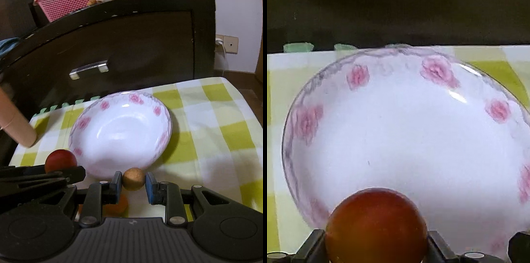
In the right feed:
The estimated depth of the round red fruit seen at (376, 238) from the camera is 13 cm.
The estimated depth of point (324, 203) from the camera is 22 cm.
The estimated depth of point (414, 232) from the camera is 14 cm.
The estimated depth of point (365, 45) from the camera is 34 cm.
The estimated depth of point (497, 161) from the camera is 27 cm.
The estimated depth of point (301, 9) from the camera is 29 cm.
